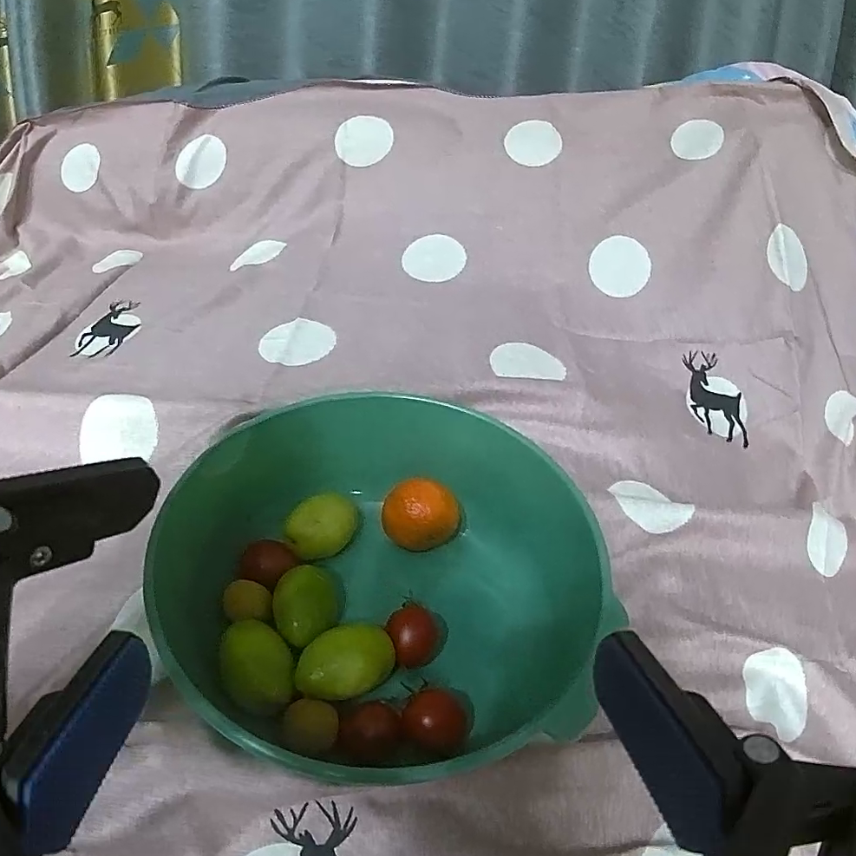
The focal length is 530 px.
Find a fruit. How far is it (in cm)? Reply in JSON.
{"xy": [343, 663], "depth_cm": 23.2}
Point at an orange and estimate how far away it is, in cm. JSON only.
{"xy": [421, 514], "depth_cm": 29.4}
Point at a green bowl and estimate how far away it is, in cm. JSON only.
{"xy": [522, 597], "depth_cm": 28.4}
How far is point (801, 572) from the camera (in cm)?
32.7
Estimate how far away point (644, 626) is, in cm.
28.7
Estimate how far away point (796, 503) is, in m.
0.372
